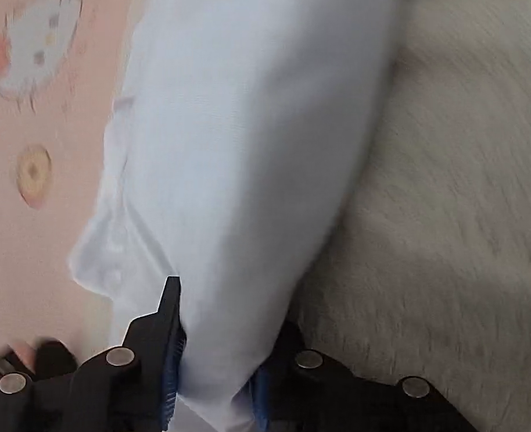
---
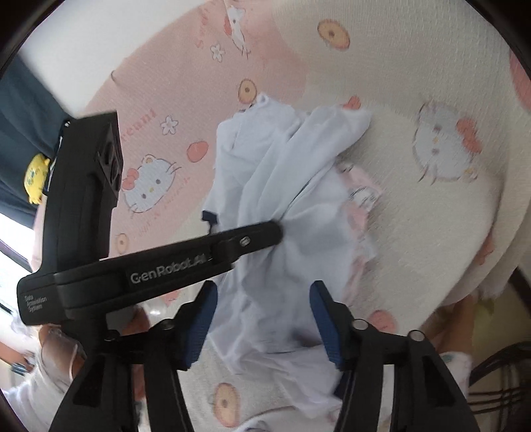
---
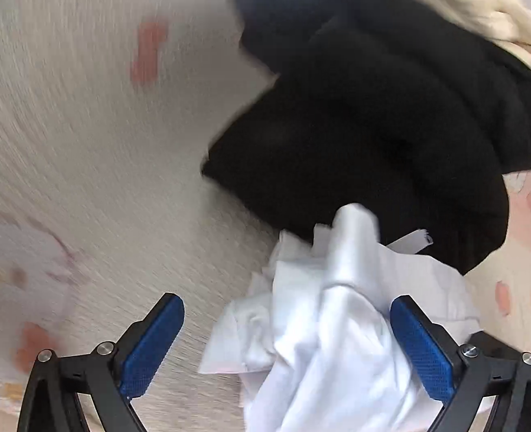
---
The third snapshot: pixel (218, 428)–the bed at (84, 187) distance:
18.8 centimeters
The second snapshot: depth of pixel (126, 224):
50.5 centimeters
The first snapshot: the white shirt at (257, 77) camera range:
8.3 centimeters
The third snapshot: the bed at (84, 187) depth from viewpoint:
15.7 centimeters
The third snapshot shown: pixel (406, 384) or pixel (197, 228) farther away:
pixel (197, 228)
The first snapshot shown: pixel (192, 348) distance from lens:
8.6 centimeters
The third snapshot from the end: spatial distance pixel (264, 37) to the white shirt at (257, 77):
1.1 centimeters
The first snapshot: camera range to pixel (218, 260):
8.8 centimeters
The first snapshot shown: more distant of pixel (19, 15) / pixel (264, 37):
pixel (19, 15)
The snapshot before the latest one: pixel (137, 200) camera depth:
50.5 centimeters
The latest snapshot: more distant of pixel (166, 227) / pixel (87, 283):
pixel (166, 227)
